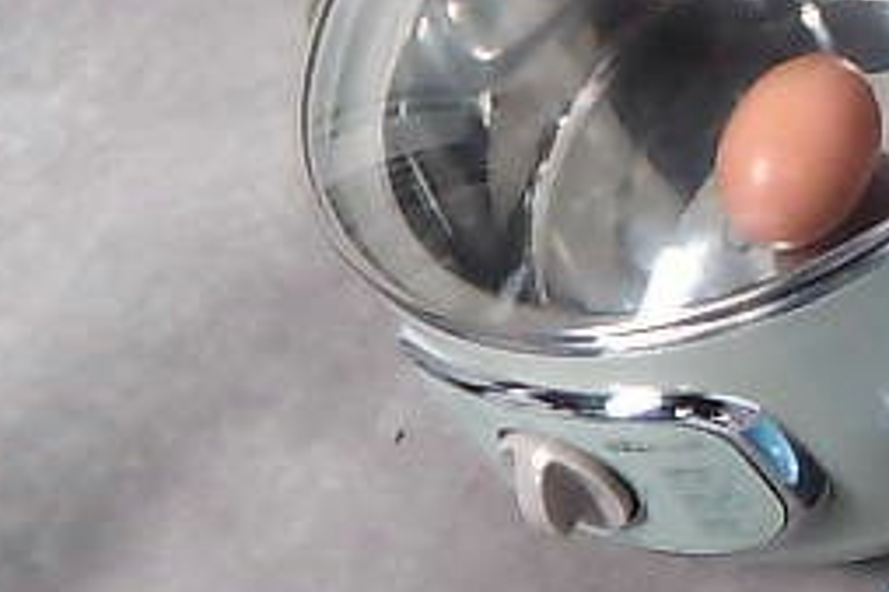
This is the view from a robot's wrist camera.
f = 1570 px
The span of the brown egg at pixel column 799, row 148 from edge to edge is 43mm.
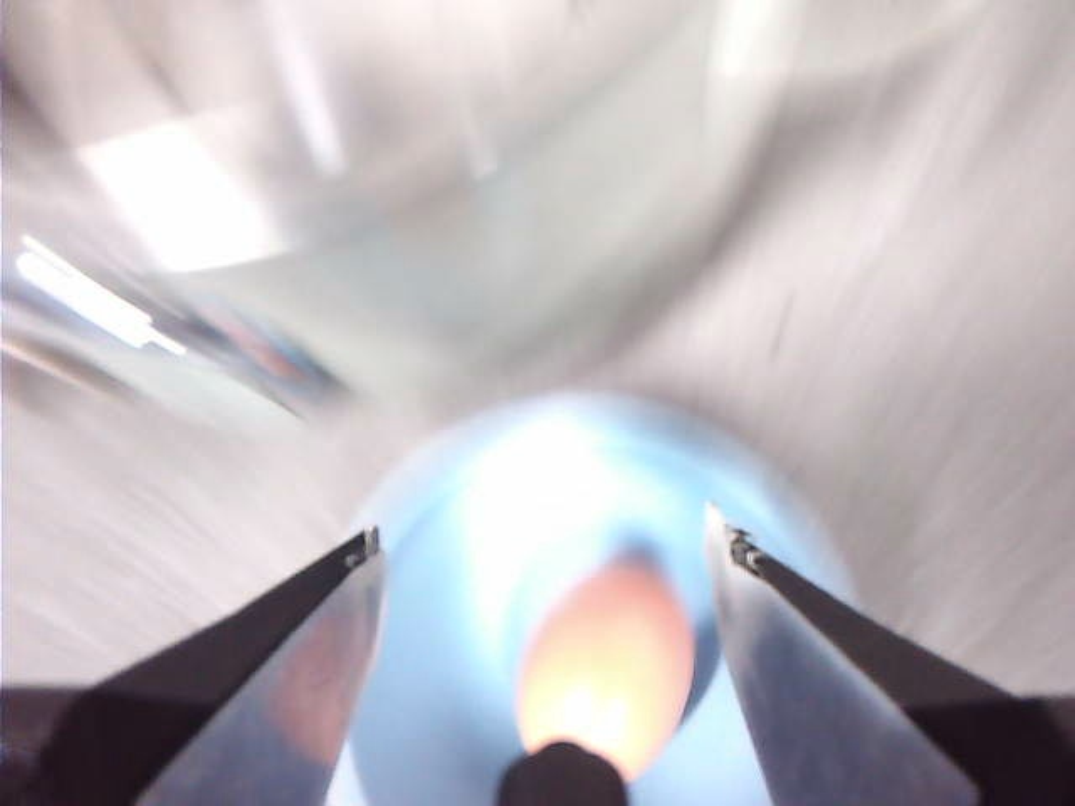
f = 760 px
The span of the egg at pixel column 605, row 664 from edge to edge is 39mm.
